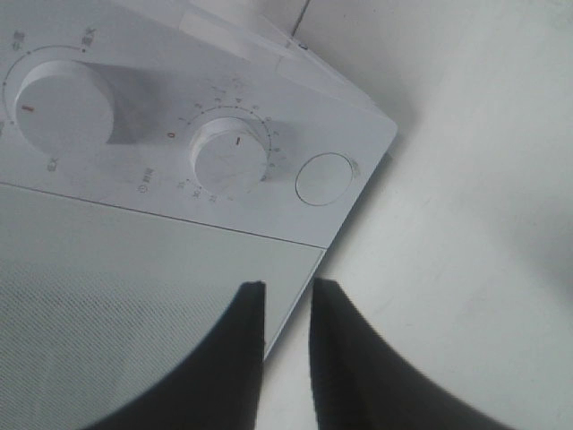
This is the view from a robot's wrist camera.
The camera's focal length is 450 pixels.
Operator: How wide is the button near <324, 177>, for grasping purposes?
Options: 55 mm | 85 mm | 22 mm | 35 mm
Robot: 35 mm
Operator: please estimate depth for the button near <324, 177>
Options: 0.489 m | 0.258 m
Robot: 0.258 m
